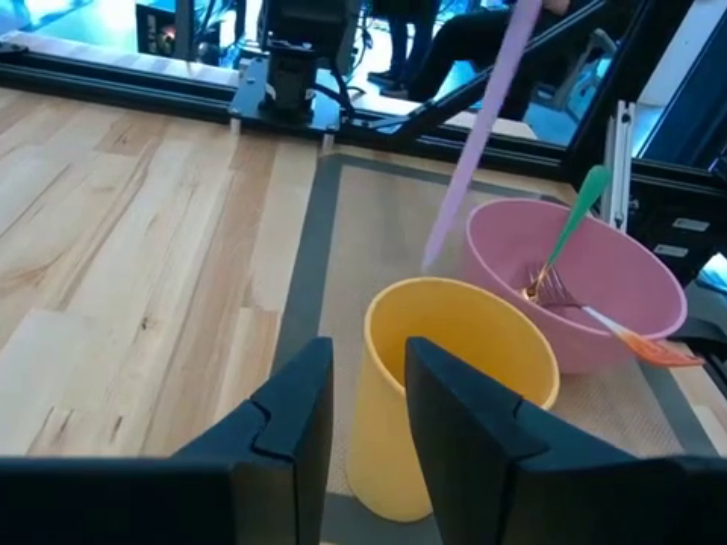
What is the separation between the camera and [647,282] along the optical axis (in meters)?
0.368

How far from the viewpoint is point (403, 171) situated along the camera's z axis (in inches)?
22.21

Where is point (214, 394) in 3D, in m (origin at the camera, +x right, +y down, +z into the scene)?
(-0.090, 0.073, 0.288)

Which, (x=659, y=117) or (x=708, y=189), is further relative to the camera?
(x=659, y=117)

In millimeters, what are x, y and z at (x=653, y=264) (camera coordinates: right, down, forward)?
(209, -6, 370)

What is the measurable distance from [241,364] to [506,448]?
0.269 metres

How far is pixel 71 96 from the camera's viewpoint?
0.540m

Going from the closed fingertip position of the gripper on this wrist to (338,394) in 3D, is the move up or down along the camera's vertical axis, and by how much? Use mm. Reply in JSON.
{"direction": "down", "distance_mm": 57}

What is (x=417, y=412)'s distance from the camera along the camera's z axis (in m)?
0.095

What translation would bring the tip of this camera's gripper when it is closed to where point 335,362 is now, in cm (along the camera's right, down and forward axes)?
(-2.1, 4.0, 21.8)

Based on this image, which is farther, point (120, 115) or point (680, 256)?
point (680, 256)

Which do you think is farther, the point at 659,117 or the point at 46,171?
the point at 659,117

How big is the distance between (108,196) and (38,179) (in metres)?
0.064

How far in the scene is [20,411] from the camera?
0.827 feet

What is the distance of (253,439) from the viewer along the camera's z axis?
61mm

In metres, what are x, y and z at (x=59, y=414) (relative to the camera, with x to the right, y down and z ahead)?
(-0.168, 0.078, 0.256)

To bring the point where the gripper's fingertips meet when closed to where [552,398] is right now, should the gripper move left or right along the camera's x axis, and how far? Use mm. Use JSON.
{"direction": "right", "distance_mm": 71}

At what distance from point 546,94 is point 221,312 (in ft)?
9.502

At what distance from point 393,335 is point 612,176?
17.06 inches

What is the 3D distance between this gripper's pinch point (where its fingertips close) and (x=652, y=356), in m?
0.197

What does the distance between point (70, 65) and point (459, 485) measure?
2.236 feet

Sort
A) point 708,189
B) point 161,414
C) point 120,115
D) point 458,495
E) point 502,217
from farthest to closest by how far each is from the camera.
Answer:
point 708,189
point 120,115
point 502,217
point 161,414
point 458,495

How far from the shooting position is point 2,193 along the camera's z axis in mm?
388

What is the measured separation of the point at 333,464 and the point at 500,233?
229 millimetres

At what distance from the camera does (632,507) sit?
4.0 centimetres

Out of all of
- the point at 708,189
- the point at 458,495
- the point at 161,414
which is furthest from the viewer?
the point at 708,189

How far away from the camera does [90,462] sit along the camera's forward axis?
0.111 ft
